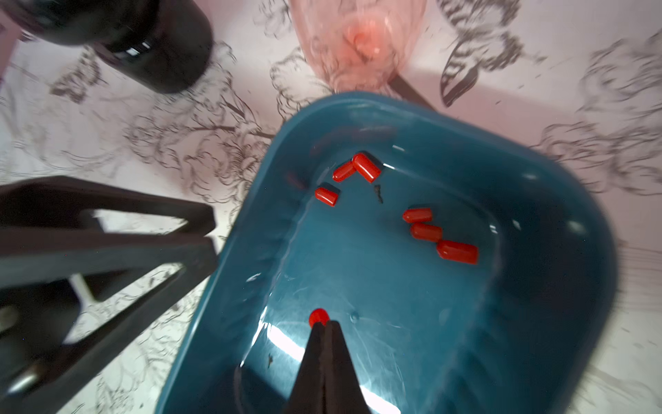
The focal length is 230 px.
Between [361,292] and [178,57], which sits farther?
[178,57]

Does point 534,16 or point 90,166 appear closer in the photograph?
point 534,16

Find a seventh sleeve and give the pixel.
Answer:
[319, 317]

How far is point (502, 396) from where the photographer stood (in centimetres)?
11.8

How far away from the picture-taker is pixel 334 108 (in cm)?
12.6

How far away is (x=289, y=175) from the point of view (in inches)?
5.96

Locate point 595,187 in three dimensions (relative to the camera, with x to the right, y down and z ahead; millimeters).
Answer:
(171, -9, 147)

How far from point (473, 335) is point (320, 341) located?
0.126 m

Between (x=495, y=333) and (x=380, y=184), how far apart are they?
11.2cm

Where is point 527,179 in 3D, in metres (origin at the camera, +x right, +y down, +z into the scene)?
(0.095, -0.010, 0.109)

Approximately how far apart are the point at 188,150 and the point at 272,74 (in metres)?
0.107

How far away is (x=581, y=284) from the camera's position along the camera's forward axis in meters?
0.099

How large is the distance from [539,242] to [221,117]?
252 mm

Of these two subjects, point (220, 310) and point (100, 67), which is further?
point (100, 67)

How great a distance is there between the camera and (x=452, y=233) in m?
0.160

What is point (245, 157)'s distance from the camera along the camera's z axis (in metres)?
0.210

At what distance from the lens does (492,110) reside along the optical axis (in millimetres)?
165

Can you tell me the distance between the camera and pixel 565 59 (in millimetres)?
157
